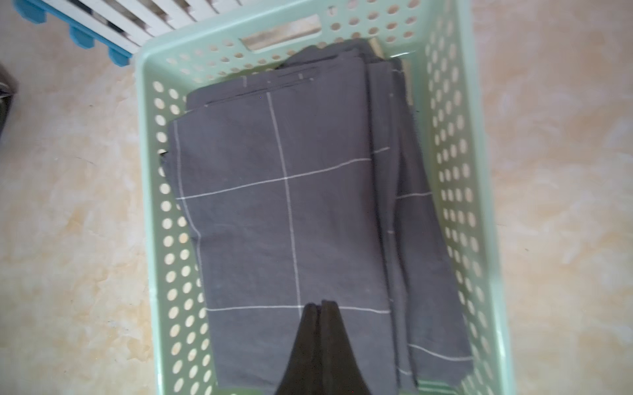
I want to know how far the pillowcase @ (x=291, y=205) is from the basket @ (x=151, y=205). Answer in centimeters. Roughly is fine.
12 cm
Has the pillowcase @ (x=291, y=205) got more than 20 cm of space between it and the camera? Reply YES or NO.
NO
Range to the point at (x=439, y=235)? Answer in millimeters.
154 mm
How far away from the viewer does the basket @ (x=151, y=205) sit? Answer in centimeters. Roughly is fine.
18 cm
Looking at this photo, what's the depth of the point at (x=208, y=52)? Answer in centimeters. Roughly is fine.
18 cm
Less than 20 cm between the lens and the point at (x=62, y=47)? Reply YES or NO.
NO
